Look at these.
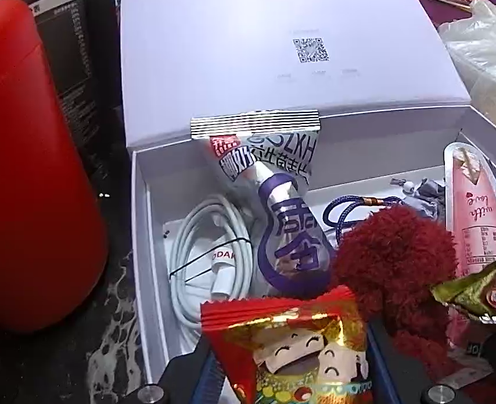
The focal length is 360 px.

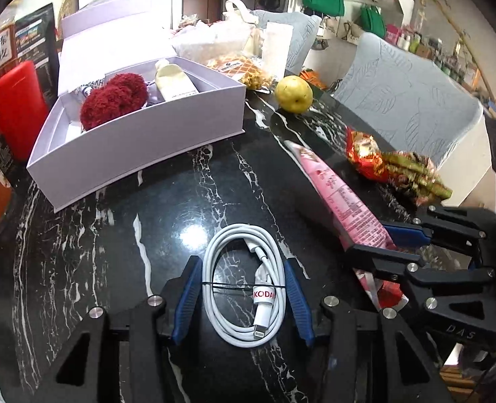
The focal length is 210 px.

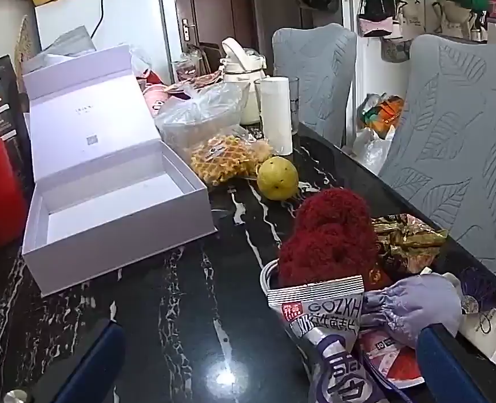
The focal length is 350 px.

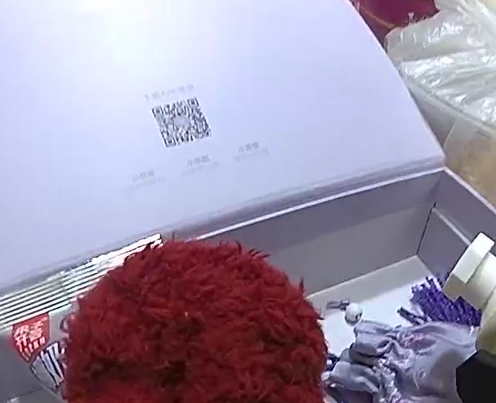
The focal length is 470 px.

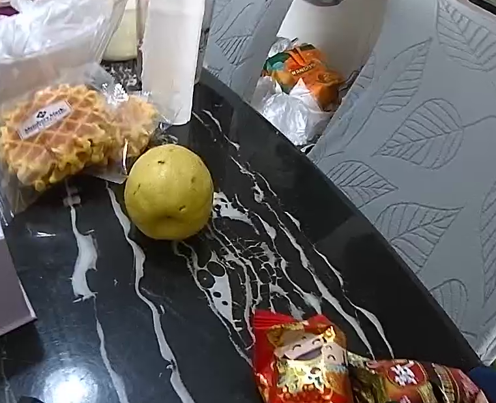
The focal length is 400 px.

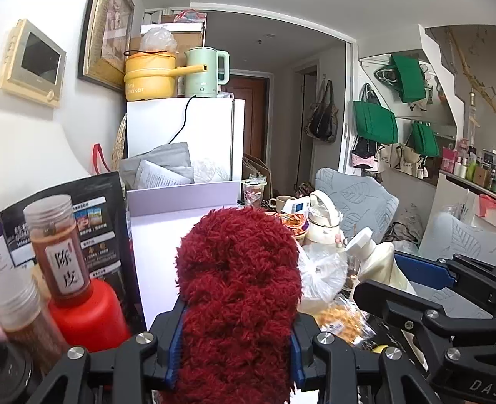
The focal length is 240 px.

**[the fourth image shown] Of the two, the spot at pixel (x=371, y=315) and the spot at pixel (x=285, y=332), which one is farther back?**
spot at pixel (x=371, y=315)

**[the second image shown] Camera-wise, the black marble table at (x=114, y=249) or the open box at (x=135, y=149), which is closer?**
black marble table

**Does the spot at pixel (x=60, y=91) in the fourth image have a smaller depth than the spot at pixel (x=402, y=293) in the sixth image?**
No

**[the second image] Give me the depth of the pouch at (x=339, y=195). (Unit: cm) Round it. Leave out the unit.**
13

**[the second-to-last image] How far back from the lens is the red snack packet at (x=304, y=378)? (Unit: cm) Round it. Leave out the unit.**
16

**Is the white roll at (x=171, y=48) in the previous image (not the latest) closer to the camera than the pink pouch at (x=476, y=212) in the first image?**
No

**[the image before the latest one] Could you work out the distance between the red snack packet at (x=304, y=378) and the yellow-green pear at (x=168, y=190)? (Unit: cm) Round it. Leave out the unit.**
12

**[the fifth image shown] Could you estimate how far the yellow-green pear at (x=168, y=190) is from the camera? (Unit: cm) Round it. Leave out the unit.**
21

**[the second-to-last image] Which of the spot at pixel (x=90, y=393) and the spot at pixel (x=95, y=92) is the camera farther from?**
spot at pixel (x=95, y=92)

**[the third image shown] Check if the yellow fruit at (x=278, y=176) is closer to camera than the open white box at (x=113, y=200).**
Yes

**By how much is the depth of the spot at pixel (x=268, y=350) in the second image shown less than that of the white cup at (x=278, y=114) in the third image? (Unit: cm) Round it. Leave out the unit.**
46

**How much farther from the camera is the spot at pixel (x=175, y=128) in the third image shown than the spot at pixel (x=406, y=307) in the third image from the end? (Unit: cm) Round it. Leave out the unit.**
33

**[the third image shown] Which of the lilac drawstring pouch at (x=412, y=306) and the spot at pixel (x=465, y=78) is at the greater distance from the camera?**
spot at pixel (x=465, y=78)

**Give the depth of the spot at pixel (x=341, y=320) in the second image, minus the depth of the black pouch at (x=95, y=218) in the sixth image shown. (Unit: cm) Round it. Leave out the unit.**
-23

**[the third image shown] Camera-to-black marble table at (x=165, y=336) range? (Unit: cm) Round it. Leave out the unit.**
28

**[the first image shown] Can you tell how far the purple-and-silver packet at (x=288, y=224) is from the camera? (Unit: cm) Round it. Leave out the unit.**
15

